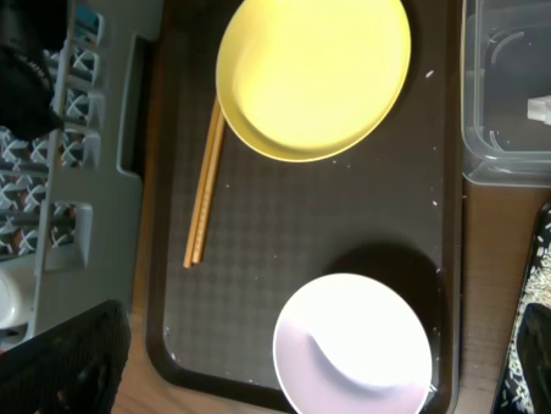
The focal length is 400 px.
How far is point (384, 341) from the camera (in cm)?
31.2
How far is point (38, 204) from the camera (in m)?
0.460
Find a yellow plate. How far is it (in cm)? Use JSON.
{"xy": [315, 51], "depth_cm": 36.5}
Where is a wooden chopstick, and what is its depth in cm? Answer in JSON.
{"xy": [195, 242], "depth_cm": 39.2}
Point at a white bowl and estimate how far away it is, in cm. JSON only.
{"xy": [352, 359], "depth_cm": 32.3}
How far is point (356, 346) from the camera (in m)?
0.321
